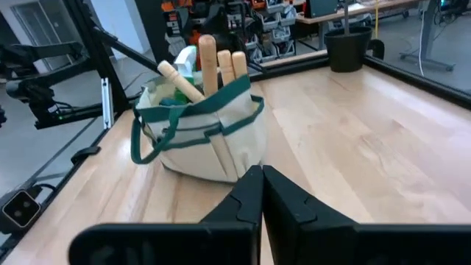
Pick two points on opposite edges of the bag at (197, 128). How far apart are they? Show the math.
Physical size ≈ 18.4 cm
Edge pixels: (132, 128), (265, 128)
Size in pixels = 265 - 132 = 133 px
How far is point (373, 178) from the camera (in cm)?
31.0
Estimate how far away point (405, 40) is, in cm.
349.3
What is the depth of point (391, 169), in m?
0.317
